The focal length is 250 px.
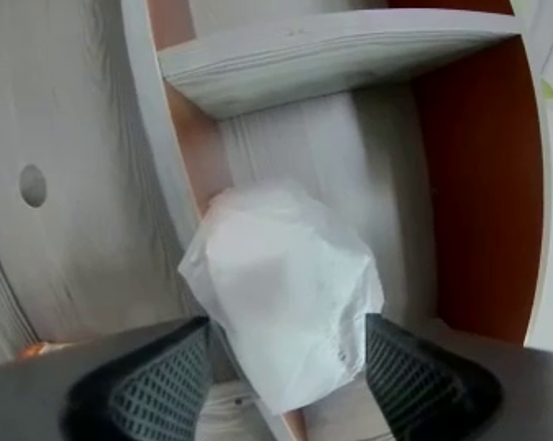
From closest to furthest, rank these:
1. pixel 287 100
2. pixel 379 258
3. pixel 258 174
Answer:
pixel 287 100, pixel 258 174, pixel 379 258

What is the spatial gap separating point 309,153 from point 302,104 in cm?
4.7

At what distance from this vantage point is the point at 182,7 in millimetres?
145

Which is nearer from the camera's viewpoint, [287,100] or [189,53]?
[189,53]

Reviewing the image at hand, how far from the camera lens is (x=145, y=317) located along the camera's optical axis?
0.254 meters

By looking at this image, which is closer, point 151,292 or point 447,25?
point 447,25

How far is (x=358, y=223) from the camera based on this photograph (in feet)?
0.811

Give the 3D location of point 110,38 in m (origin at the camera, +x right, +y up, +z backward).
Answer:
(-0.165, 0.175, -0.179)

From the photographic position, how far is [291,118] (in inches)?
8.48

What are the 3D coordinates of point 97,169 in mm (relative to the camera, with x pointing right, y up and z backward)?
(-177, 47, -211)

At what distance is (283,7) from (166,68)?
179 mm

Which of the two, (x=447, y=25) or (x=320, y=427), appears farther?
(x=320, y=427)

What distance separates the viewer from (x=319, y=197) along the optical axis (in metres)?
0.236

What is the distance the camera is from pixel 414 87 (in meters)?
0.209

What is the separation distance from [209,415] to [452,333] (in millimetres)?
299

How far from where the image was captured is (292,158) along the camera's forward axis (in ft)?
0.736

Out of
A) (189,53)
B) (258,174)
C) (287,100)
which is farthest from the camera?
(258,174)

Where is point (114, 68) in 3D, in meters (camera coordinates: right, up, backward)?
(-0.158, 0.144, -0.188)

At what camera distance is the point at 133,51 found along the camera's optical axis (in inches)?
3.04

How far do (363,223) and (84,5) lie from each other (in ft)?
1.242

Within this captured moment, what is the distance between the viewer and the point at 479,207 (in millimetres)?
177

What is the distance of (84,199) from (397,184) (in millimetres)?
323

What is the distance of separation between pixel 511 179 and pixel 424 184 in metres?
0.105
